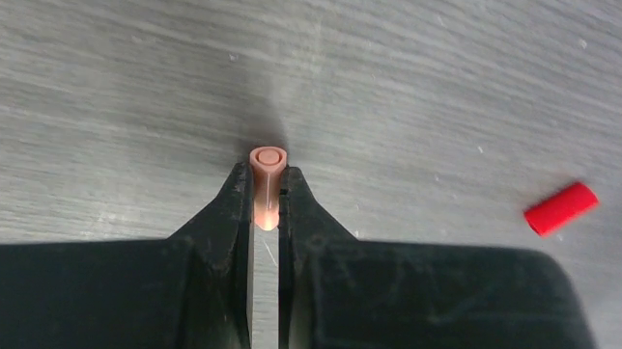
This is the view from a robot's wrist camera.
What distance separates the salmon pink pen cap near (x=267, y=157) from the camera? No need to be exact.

140 millimeters

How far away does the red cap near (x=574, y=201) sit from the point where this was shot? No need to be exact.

194 millimeters

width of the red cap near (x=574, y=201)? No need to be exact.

14 millimeters

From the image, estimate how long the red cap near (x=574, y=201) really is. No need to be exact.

31 millimeters

